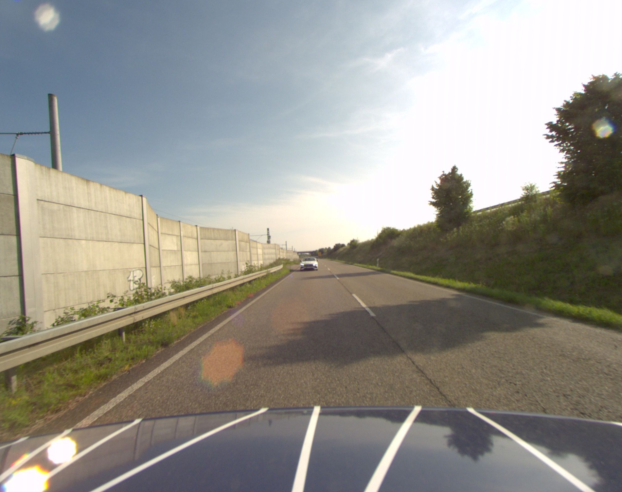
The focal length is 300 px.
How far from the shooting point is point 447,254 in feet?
76.1

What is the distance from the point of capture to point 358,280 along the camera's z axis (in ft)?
58.3

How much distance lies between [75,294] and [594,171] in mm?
21992

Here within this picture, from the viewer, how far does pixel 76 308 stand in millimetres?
9115

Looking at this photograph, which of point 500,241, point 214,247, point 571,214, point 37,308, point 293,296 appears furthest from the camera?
point 214,247

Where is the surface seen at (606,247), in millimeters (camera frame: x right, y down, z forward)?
(10531, 71, 10353)

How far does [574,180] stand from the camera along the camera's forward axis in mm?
13856

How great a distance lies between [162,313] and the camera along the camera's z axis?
21.2 ft

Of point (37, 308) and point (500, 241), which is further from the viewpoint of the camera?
point (500, 241)

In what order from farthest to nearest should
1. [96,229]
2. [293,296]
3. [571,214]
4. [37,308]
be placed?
[571,214], [293,296], [96,229], [37,308]

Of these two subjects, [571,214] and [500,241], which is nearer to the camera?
[571,214]

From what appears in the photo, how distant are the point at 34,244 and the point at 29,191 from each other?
4.57 ft

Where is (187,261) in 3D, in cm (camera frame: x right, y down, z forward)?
(-876, 115, 2147)

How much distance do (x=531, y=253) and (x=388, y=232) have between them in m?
35.4

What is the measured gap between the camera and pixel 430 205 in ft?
100

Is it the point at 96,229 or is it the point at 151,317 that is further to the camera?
the point at 96,229

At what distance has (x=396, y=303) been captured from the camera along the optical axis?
9.58 m

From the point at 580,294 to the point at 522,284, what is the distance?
2.70m

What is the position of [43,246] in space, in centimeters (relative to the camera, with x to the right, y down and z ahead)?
(-727, 2, 828)

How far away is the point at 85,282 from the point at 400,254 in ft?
102

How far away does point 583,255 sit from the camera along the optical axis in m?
10.7

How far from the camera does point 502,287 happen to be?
486 inches

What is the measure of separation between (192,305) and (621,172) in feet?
60.8
